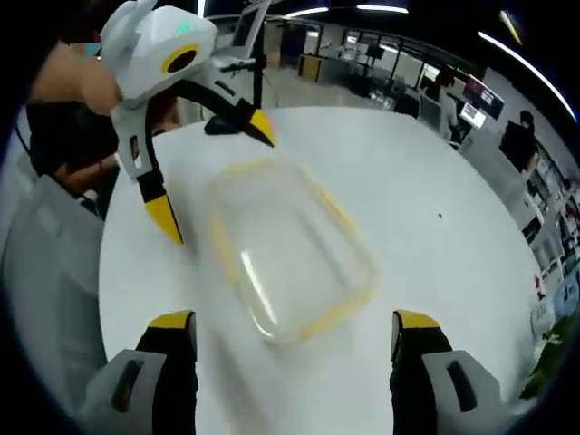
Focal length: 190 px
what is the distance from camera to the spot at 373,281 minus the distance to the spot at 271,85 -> -298.0 cm
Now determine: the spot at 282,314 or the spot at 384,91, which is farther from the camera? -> The spot at 384,91
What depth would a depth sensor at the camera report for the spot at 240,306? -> 18.2 cm
